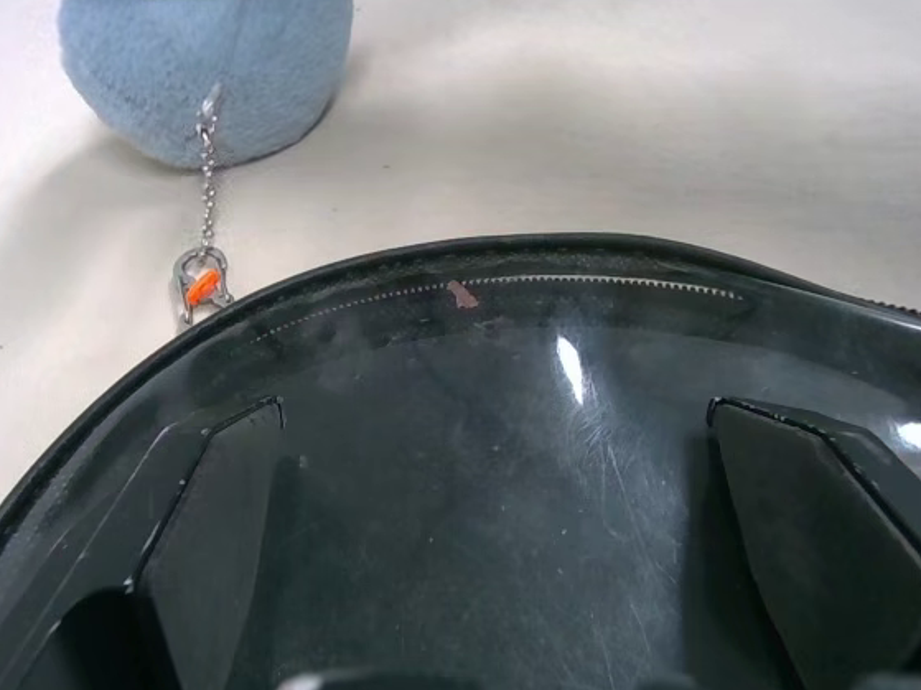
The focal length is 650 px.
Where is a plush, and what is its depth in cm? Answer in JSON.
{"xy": [267, 38], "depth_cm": 15.7}
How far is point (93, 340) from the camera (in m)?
0.14
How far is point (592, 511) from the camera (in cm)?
9.9
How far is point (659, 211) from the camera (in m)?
0.15
